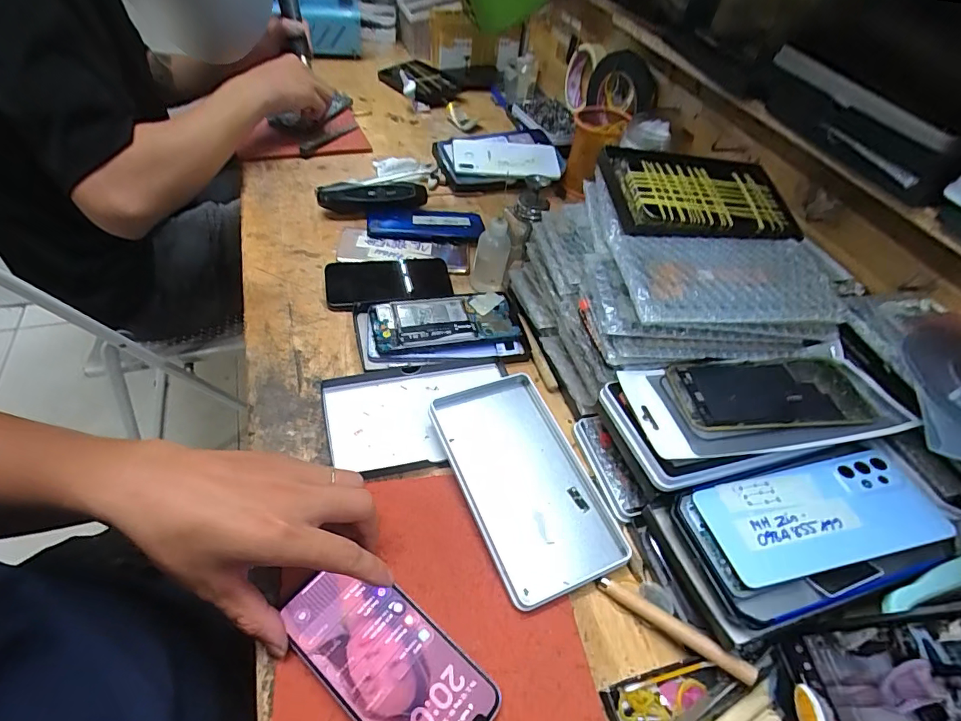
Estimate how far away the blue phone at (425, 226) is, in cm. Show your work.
Edges: (366, 223), (484, 228)
Physical size across the line of sight: about 15.7 cm
Size in pixels = sqrt((484 - 366)^2 + (228 - 223)^2) = 118 px
Focal length: about 460 px
Distance = focal length * physical size / size in pixels = 460 * 15.7 / 118 = 61.2 cm
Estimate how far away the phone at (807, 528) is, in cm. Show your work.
Edges: (719, 544), (927, 491)
Physical size across the line of sight: about 15.1 cm
Size in pixels = sqrt((927 - 719)^2 + (544 - 491)^2) = 215 px
Distance = focal length * physical size / size in pixels = 460 * 15.1 / 215 = 32.3 cm
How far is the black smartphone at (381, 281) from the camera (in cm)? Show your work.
Edges: (325, 287), (451, 282)
Physical size across the line of sight: about 14.6 cm
Size in pixels = sqrt((451 - 325)^2 + (287 - 282)^2) = 126 px
Distance = focal length * physical size / size in pixels = 460 * 14.6 / 126 = 53.3 cm
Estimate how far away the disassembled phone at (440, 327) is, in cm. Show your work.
Edges: (357, 337), (520, 325)
Physical size across the line of sight: about 17.5 cm
Size in pixels = sqrt((520 - 357)^2 + (337 - 325)^2) = 163 px
Distance = focal length * physical size / size in pixels = 460 * 17.5 / 163 = 49.4 cm
